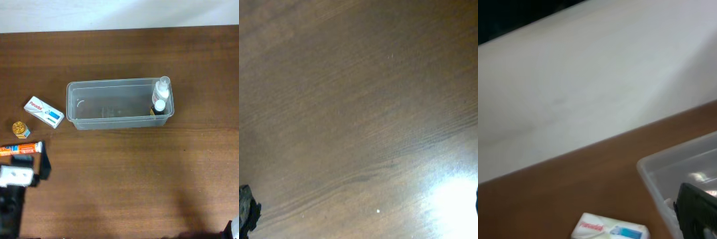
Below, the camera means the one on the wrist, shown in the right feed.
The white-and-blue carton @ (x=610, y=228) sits 0.308 meters from the gripper's fingertips.
